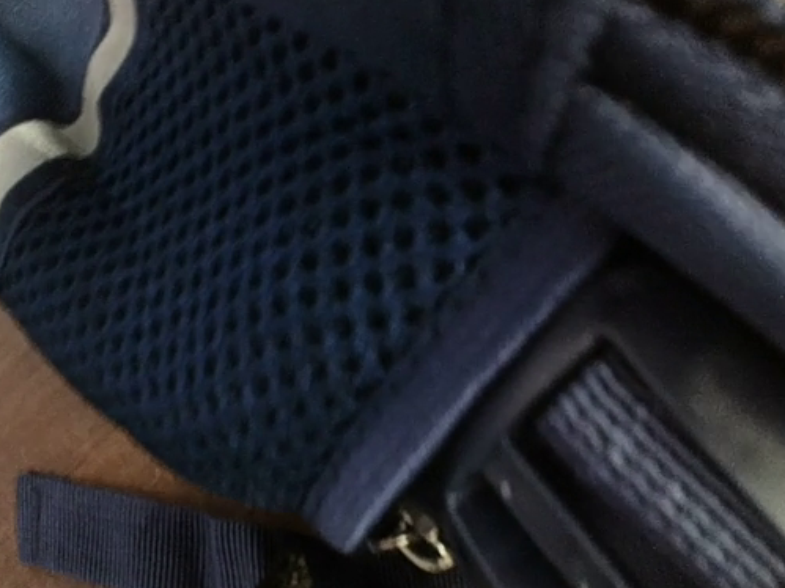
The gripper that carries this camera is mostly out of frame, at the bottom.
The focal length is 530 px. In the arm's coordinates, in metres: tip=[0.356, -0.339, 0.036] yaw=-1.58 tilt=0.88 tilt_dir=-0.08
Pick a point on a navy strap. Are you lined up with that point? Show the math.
Navy strap: at (167, 554)
Going straight down, the gripper lands at: (387, 571)
Error right in the image ≈ -0.053 m
Error up in the image ≈ 0.001 m
Image right, in the arm's axes = (cos(yaw), sin(yaw)) = (cos(-1.58), sin(-1.58)) = (-0.009, -1.000)
Image up, in the arm's axes = (-sin(yaw), cos(yaw)) = (1.000, -0.009)
Move = error right × image right + error up × image up = -0.053 × (-0.009, -1.000) + 0.001 × (1.000, -0.009) = (0.001, 0.053) m
Target = tip + move = (0.356, -0.339) + (0.001, 0.053) = (0.357, -0.286) m
Length of the move = √(0.001² + 0.053²) = 0.053 m
Lined up (within 0.02 m)? 0.053 ≥ 0.02, so no
